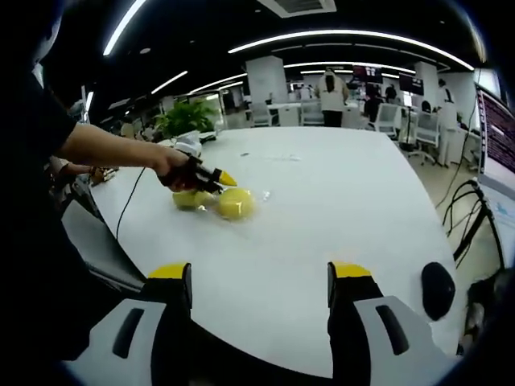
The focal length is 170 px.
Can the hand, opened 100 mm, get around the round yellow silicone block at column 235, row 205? yes
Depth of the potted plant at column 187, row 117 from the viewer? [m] roughly 0.836 m
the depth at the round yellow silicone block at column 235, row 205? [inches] roughly 14.0 in
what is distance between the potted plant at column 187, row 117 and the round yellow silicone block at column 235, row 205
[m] roughly 0.745 m
